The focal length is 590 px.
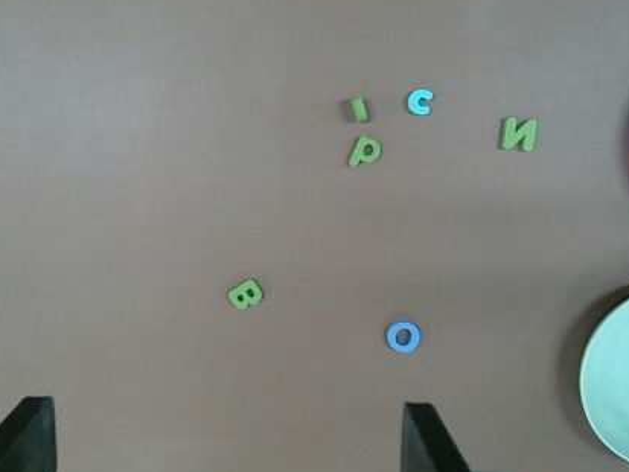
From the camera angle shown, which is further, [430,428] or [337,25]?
[337,25]

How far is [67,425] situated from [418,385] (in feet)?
1.260

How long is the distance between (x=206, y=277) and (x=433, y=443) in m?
0.506

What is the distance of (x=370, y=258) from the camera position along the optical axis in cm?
62.5

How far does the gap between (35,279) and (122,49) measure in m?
0.259

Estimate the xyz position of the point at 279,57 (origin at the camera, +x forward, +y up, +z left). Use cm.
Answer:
(58.7, 18.1, 3.6)

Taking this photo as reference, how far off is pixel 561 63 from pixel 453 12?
120 millimetres

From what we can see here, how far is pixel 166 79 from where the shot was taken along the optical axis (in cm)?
58.4

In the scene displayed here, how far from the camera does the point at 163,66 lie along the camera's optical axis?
0.582 meters

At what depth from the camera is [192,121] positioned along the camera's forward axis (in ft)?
1.943

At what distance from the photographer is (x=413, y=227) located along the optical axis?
0.622 m

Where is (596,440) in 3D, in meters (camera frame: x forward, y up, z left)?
(0.670, -0.220, -0.302)

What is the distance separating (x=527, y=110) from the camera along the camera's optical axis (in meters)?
0.609

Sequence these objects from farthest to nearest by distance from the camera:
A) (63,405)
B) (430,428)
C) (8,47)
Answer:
(63,405) > (8,47) > (430,428)

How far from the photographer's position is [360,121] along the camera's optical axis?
595 mm

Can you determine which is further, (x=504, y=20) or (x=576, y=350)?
(x=576, y=350)

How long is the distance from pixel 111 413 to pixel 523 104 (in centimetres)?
54.3

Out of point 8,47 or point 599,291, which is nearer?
point 8,47

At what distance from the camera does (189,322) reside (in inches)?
24.62

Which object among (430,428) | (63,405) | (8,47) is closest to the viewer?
(430,428)

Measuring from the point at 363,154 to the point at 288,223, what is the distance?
0.341 feet

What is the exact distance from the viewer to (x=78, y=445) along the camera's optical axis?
0.641 metres

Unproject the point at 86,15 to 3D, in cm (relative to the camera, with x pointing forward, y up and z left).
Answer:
(56.9, 22.3, 23.1)
